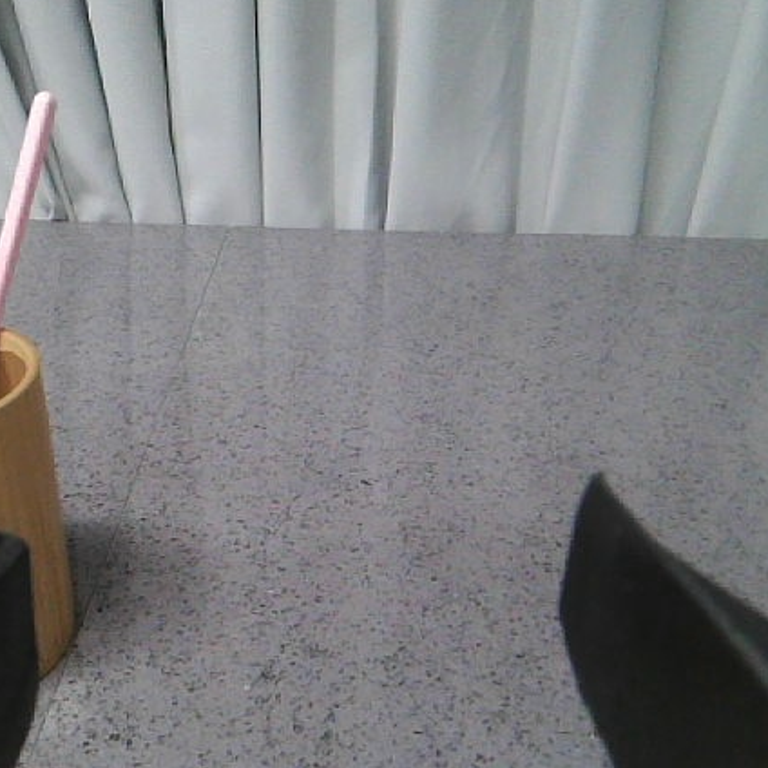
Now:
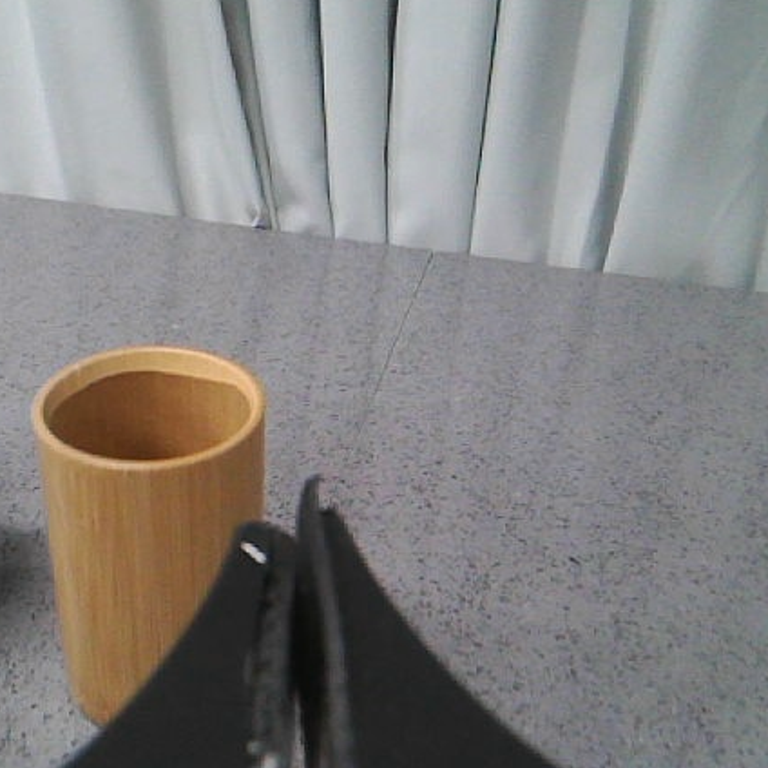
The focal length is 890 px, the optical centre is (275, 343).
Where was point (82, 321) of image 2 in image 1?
out of view
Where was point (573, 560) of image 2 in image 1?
[365, 482]
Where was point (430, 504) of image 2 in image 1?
[234, 453]
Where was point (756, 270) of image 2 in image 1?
[515, 215]
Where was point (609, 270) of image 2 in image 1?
[390, 228]
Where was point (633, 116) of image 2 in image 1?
[391, 84]
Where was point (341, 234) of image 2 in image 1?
[139, 219]
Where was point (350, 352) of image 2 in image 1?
[153, 328]
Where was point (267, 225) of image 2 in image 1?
[63, 217]
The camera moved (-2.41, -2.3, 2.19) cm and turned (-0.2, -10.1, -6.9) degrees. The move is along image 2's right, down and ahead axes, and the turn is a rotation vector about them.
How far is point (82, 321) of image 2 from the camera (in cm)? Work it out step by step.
Same point in image 1: out of view, so can't triangulate
Estimated depth ≈ 64.7 cm
